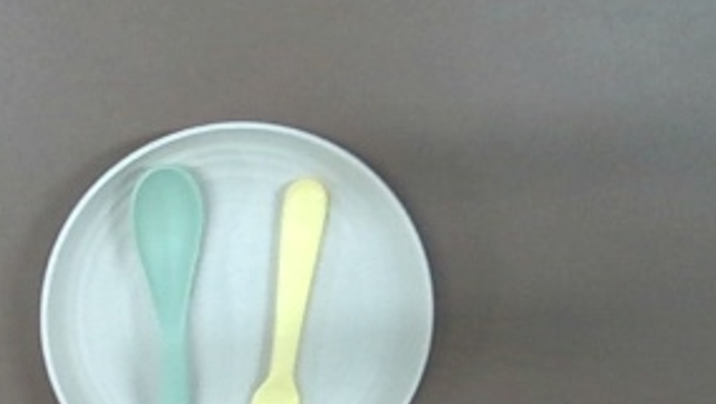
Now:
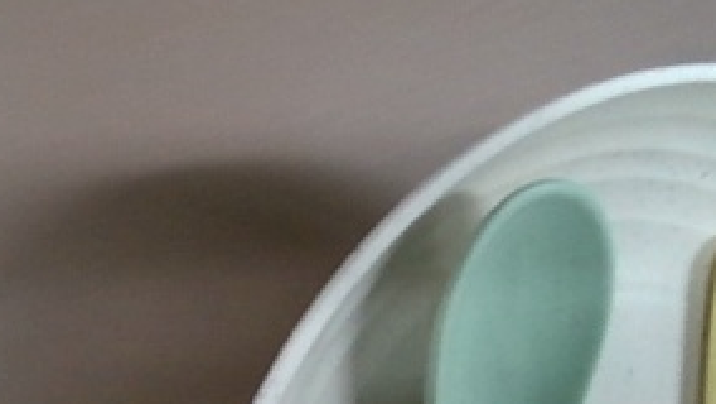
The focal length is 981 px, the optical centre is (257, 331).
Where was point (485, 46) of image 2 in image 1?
out of view
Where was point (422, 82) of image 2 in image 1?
out of view
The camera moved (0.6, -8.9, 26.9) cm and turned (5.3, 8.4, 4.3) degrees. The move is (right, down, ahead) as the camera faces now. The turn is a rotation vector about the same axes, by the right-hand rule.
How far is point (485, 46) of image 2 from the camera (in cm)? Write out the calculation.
In image 1: out of view, so can't triangulate
Estimated depth ≈ 26.5 cm
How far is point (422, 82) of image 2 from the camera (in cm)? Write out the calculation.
In image 1: out of view, so can't triangulate
Estimated depth ≈ 26.1 cm
